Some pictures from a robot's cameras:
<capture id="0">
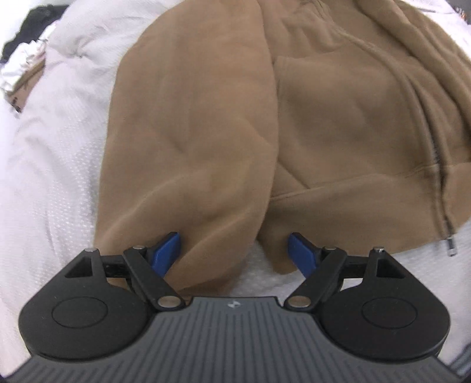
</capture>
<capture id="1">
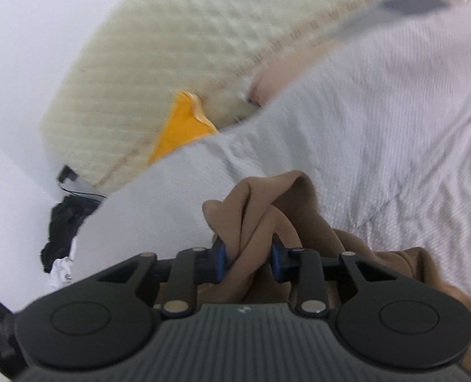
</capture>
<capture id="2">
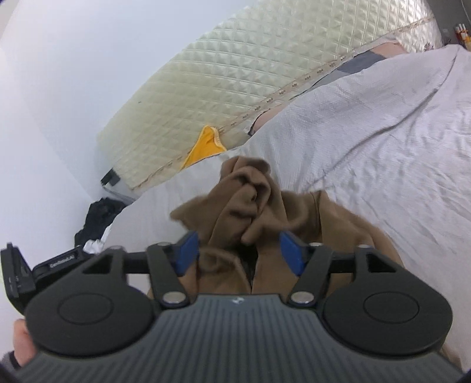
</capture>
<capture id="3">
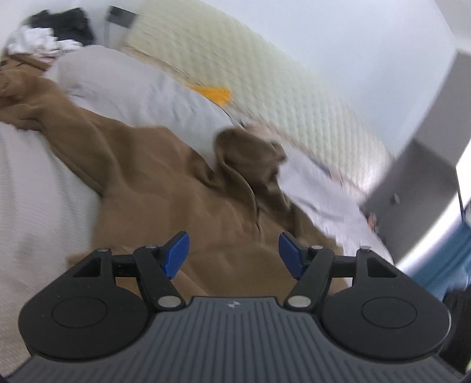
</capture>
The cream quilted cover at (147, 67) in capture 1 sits 53.2 centimetres from the camera.
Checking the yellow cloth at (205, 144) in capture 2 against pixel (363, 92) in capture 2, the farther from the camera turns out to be the yellow cloth at (205, 144) in capture 2.
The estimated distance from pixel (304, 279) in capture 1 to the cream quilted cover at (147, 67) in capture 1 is 63.9 centimetres.
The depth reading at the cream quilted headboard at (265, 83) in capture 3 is 100.0 centimetres.
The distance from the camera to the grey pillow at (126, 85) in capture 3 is 58.6 centimetres.
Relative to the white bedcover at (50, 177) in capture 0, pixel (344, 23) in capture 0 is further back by 5.4 centimetres.
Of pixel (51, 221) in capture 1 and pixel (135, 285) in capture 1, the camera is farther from pixel (51, 221) in capture 1.
